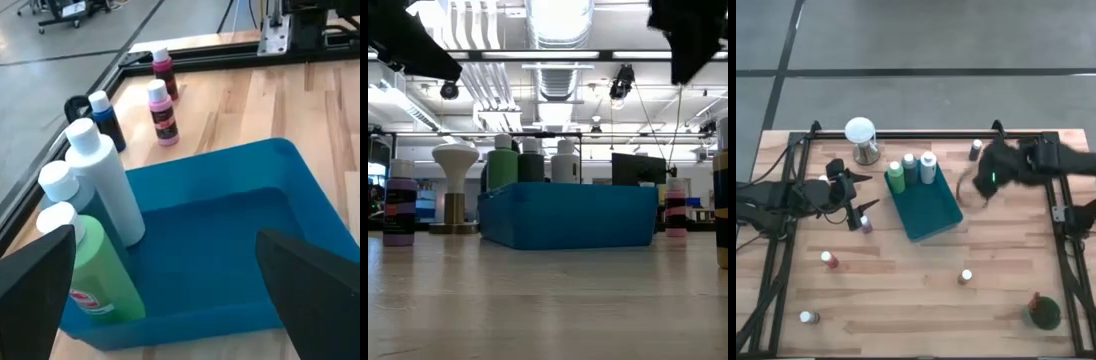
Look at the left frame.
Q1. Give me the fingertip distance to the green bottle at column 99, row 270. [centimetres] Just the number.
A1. 13.7

